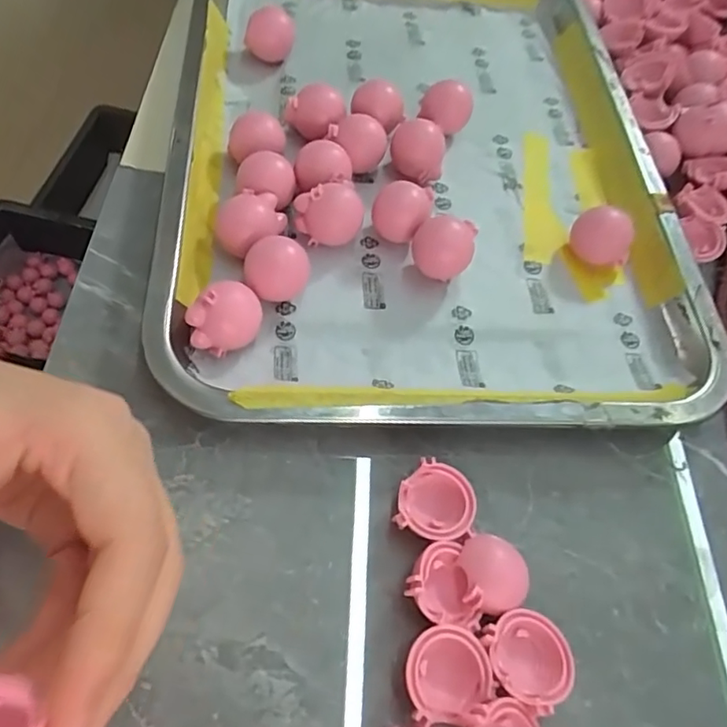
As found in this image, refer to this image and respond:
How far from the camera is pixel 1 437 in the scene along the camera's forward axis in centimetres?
14.4

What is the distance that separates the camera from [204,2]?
1.119 feet

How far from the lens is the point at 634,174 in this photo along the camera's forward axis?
324 millimetres

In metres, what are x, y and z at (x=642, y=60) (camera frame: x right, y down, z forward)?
(0.184, -0.201, 0.385)

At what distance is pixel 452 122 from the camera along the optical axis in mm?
350

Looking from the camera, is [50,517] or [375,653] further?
[375,653]

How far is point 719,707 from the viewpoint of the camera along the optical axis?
212 millimetres

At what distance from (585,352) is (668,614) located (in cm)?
11.7

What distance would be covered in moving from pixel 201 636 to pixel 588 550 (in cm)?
15.4

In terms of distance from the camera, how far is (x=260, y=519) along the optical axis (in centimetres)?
21.9

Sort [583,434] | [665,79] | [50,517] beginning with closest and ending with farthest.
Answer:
[50,517] < [583,434] < [665,79]

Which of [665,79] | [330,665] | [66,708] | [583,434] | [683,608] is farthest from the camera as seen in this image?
[665,79]

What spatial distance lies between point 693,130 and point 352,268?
0.23 metres

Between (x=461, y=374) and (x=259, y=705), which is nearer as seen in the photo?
(x=259, y=705)

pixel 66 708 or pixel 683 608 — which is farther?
pixel 683 608

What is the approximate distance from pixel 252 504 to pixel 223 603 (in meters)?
0.04

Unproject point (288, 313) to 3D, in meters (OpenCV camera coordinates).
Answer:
(-0.036, -0.023, 0.264)

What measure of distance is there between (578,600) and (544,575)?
1.5cm

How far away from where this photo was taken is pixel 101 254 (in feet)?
0.89

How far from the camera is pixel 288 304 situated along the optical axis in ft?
0.87

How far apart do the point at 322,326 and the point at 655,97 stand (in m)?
0.27

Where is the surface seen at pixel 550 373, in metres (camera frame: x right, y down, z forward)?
(0.088, 0.005, 0.272)

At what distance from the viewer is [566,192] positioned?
1.106 ft
